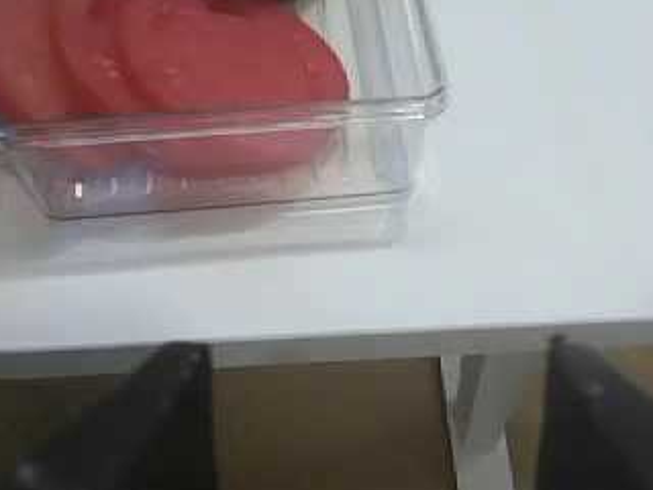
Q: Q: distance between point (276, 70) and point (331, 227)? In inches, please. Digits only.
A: 2.2
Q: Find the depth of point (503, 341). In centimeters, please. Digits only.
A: 31.1
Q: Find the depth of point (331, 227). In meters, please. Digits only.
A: 0.325
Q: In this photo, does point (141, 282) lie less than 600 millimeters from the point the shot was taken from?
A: Yes
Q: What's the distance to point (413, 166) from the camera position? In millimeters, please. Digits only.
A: 333
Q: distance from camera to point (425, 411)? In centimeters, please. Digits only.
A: 114.5
